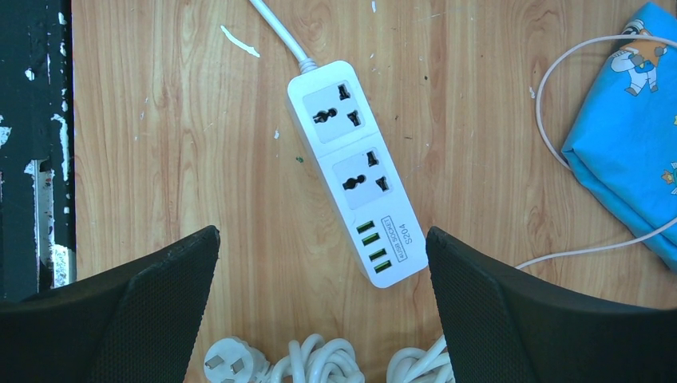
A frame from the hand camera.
Please say distance from gripper finger tip until the white plug at pixel 327,104. (in centimetres) Roughly is fine. Don't use digits.
Eleven centimetres.
